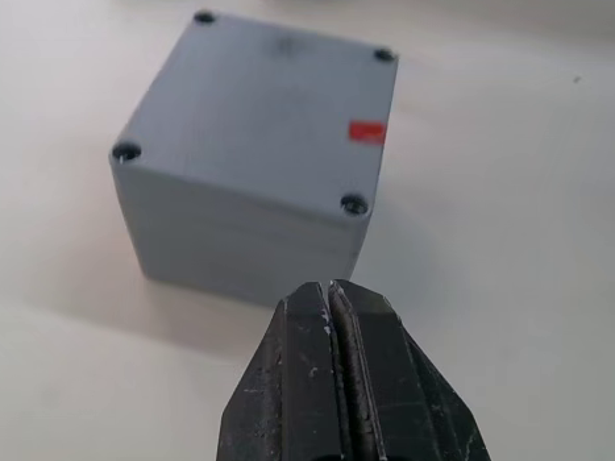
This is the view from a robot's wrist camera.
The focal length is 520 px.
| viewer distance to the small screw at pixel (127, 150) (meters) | 0.141 |
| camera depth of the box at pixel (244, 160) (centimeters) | 13.7 |
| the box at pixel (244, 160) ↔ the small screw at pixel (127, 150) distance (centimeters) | 3.2 |
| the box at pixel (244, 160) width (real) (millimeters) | 70 |
